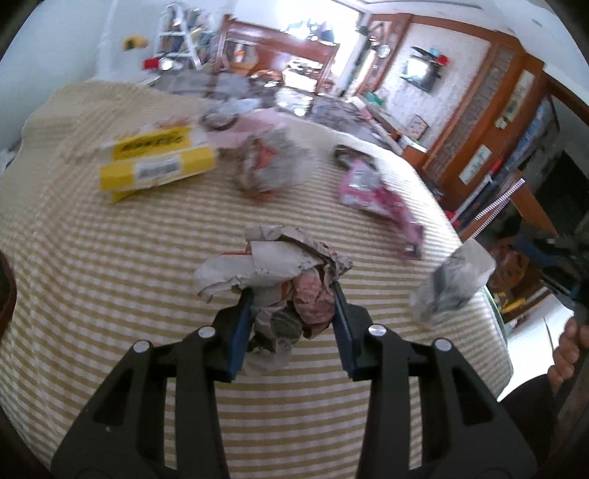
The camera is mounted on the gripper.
- Give me the range from the camera to pixel column 326, row 312.
A: 9.6 cm
B: 3.7 cm
C: 15.4 cm
D: 6.0 cm
- A
- Camera-to-yellow box near column 155, row 162 range?
A: 16.9 cm
B: 28.6 cm
- A
- For this image, determine the depth of the pink wrapper near column 372, row 192.
A: 50.6 cm
B: 27.6 cm
C: 15.0 cm
- B
- I want the one farther from the camera, pixel column 421, row 64 or the dark packet near column 346, row 153.
A: pixel column 421, row 64
B: the dark packet near column 346, row 153
- A
- Let me know the depth of the striped mattress near column 110, row 276.
A: 12.7 cm
B: 20.5 cm
C: 33.0 cm
- A
- camera to the crumpled newspaper ball near column 272, row 265 distance pls
A: 17.0 cm
B: 10.4 cm
C: 4.0 cm
D: 6.4 cm
- B
- What depth does the camera see pixel column 315, row 292 at?
A: 4.0 cm
B: 15.9 cm
C: 10.0 cm
D: 6.3 cm
- C
- Estimate depth: pixel column 107, row 221.
A: 32.9 cm
B: 71.5 cm
C: 7.0 cm
D: 15.1 cm
- D
